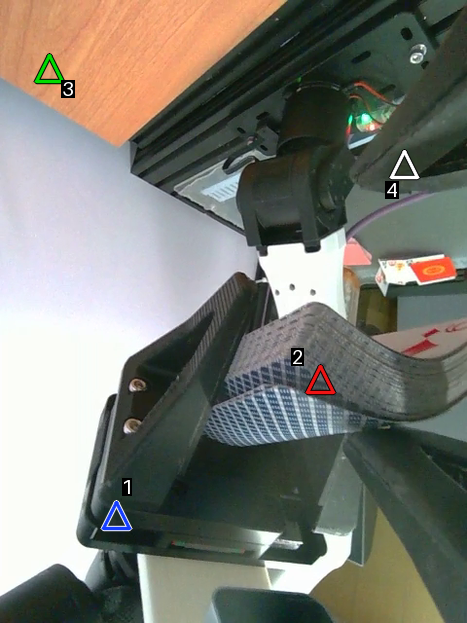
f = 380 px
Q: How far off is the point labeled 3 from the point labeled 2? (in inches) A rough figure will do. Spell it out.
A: seventeen inches
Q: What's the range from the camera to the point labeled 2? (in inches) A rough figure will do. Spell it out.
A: three inches
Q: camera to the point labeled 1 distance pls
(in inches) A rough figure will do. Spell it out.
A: five inches
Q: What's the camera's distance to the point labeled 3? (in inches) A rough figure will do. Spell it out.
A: fifteen inches
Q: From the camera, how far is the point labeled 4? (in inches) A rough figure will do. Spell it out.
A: three inches
